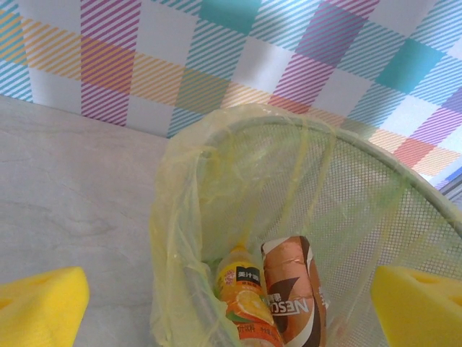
How long is a straight line from the fingertips to the orange-label bottle seen at x=249, y=296?
Options: 6.3 cm | 3.5 cm | 20.9 cm | 11.5 cm

20.9 cm

Need the left-right offset of the brown-label bottle seen at x=292, y=289 wrt the fingertips.
Options: left by 6.5 cm | right by 6.5 cm

right by 6.5 cm

How far ahead of the fingertips is the brown-label bottle seen at x=292, y=289, measured along the gripper's pointing direction?
Options: 13.4 cm | 7.3 cm

13.4 cm

